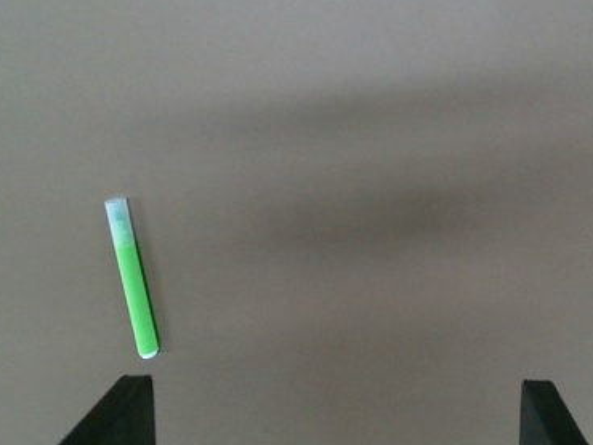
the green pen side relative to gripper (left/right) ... left
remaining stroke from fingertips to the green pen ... 310 mm
